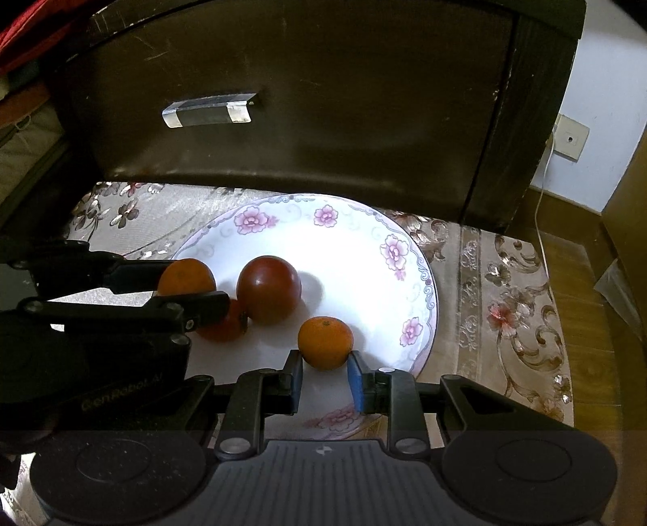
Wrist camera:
How wide is the large dark tomato at (268, 289), so I know how far to open the claw? Give it in m. Format: JSON
Answer:
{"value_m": 0.037}
Which of these two is further from the camera: the large dark tomato at (268, 289), the white flowered plate? Format: JSON
Answer:
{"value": "white flowered plate"}
what is distance of the floral cloth at (500, 329) to the camera
Give it in m. Format: JSON
Answer:
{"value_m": 0.186}
